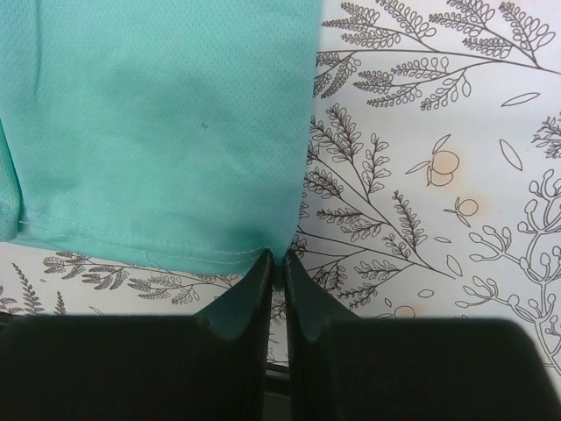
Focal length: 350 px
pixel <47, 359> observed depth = 3.1 centimeters.
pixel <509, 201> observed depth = 12.6 centimeters.
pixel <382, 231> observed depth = 13.9 centimeters.
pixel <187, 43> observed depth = 11.6 centimeters.
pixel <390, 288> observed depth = 14.9 centimeters.
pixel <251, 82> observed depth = 11.8 centimeters.
